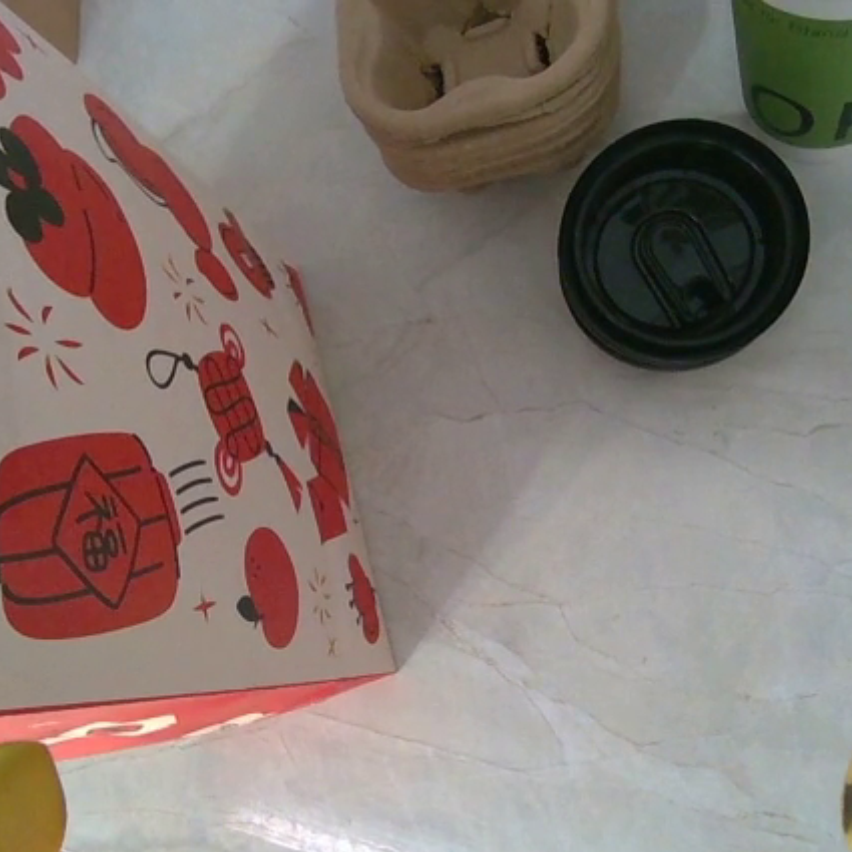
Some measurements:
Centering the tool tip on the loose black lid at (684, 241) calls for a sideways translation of 9.4 centimeters right.
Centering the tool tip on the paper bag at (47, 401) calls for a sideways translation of 8.4 centimeters left.
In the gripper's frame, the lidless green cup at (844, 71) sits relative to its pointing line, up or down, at 8.1 centimeters up.
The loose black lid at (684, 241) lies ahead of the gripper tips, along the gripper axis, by 25.1 centimeters.
